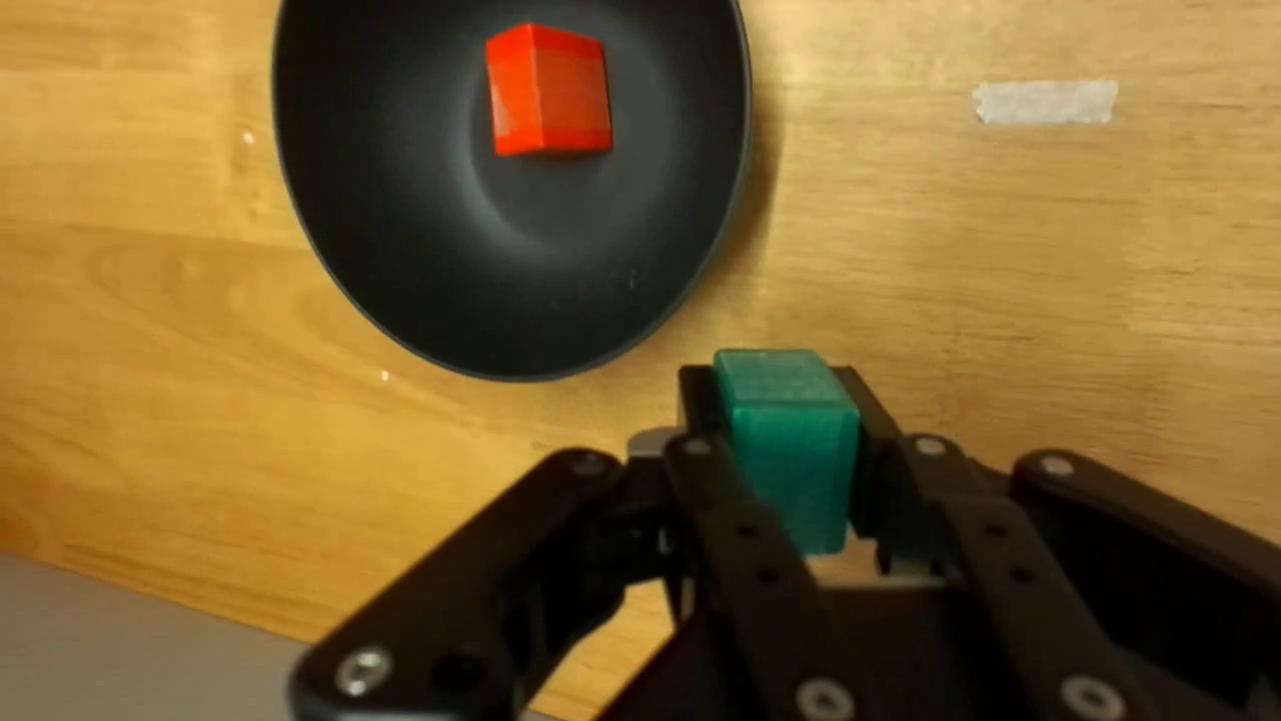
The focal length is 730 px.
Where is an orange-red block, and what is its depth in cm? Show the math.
Location: (550, 93)
Edge pixels: (491, 94), (607, 84)
Apparent span = √((607 − 491)² + (94 − 84)²) = 116 px
True span ≈ 4.4 cm
Distance from the camera = focal length × true span / apparent span = 730 × 4.4 / 116 = 27.7 cm
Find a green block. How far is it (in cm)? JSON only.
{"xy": [795, 461], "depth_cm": 14.0}
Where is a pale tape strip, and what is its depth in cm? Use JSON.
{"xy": [1045, 101], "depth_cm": 23.8}
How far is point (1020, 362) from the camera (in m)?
0.26
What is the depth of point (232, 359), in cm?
37.6
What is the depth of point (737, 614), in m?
0.08
